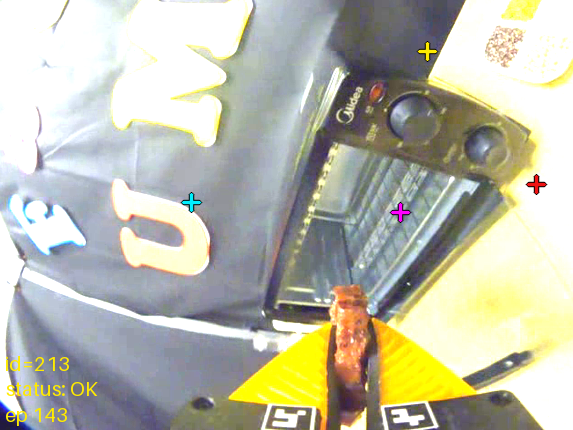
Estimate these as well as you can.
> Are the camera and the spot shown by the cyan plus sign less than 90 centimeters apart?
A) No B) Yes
B)
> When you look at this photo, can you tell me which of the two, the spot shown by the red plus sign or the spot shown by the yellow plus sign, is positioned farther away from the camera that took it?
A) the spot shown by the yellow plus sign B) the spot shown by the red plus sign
A)
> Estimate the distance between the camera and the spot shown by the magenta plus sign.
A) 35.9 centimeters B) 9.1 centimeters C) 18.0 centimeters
A)
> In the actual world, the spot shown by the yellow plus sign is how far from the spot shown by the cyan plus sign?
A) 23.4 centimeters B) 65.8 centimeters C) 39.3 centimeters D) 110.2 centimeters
B)
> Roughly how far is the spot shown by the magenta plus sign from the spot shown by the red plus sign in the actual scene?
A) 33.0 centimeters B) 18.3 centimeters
B)
